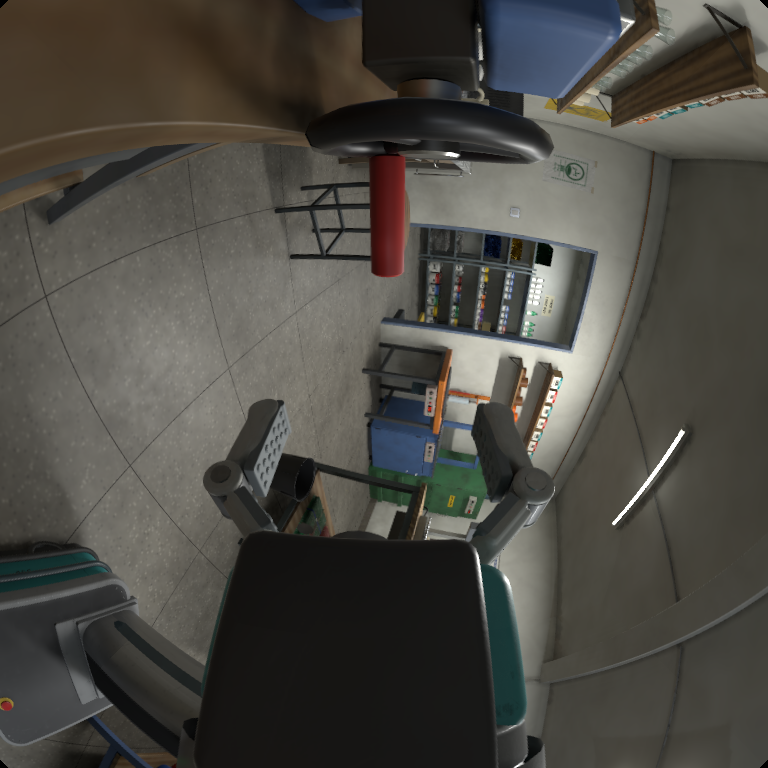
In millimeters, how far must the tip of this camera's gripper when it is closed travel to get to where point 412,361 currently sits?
3523

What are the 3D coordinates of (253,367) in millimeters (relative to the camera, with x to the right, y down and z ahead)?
(-622, -79, 1459)

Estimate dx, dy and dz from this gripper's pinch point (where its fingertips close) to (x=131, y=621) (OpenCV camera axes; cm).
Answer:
(-62.1, 57.3, 34.8)

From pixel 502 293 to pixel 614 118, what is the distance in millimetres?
3968

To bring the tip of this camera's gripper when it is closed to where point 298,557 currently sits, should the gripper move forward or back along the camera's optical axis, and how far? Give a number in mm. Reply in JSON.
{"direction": "back", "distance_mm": 85}

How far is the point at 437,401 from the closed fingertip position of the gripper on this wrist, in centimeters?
294.3

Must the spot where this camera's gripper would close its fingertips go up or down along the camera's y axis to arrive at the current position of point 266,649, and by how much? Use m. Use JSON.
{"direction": "down", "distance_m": 0.016}

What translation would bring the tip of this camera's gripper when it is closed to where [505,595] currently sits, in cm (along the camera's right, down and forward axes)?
(2.4, 2.7, -7.2)

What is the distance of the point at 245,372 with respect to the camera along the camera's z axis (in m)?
1.404

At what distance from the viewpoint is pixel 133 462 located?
83.1cm

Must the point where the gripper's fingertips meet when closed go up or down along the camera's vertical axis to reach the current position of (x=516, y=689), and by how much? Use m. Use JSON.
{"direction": "down", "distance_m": 0.038}

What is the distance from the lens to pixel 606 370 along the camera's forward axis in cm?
293.0

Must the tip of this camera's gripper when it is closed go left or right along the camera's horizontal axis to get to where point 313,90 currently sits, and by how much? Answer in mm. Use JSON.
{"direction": "left", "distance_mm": 37}

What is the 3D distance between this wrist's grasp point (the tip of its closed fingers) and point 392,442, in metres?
3.478

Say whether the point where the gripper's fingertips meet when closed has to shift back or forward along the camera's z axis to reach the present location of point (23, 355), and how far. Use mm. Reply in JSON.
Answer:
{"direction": "forward", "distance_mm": 310}

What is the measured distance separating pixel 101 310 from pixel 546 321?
19.634 ft

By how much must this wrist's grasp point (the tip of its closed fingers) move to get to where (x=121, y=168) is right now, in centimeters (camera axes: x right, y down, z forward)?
(-40.3, -34.4, 18.2)

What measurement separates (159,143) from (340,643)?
154 millimetres

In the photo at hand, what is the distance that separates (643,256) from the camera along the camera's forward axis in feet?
7.126

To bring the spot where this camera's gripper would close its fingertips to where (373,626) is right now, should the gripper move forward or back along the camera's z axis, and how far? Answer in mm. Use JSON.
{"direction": "back", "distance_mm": 92}
